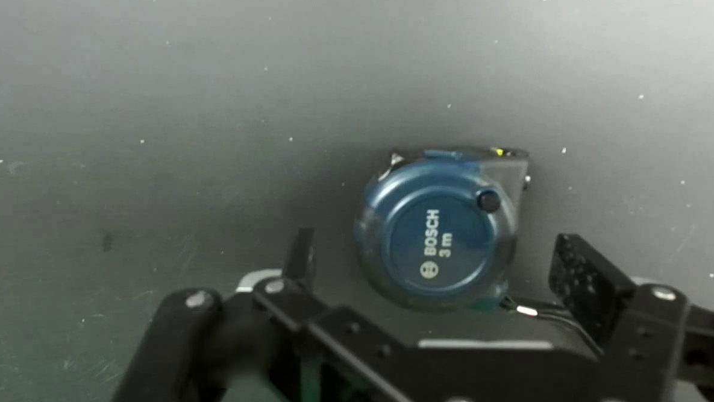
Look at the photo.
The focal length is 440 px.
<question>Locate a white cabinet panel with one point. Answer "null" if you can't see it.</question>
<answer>null</answer>
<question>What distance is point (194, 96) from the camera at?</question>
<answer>18.4 cm</answer>
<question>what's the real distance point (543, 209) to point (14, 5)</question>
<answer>23.4 cm</answer>
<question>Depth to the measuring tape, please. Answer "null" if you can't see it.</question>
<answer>15.9 cm</answer>
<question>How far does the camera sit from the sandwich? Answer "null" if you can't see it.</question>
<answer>null</answer>
